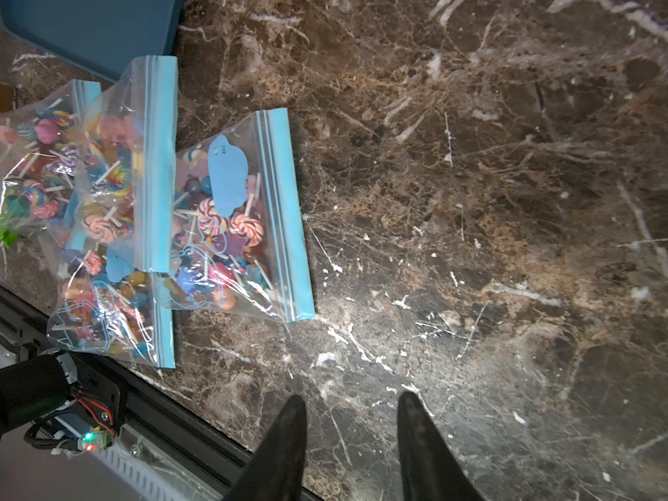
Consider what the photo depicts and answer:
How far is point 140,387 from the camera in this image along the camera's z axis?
0.331m

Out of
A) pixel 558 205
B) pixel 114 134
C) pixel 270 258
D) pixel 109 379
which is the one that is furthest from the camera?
pixel 109 379

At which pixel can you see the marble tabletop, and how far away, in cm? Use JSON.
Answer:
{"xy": [515, 217], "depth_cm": 17.6}

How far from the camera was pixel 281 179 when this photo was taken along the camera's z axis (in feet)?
0.731

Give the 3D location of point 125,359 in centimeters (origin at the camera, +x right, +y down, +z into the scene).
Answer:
(-22.5, 11.0, 31.8)

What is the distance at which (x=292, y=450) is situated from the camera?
0.075 m

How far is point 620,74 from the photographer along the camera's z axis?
15.0 cm

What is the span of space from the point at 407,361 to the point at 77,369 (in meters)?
0.394

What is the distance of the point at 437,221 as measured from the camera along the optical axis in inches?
7.68

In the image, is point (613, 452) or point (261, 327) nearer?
point (613, 452)

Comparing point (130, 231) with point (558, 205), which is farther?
point (130, 231)

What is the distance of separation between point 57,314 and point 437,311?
38.2 centimetres

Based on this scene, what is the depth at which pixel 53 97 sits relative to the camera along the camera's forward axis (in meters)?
0.296

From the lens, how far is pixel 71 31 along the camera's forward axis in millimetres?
321

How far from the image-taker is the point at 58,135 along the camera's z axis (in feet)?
1.007

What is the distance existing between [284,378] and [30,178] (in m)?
0.334

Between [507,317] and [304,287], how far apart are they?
14.9 cm

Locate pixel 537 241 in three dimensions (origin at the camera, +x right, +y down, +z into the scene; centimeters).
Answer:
(13.1, -0.5, 17.2)
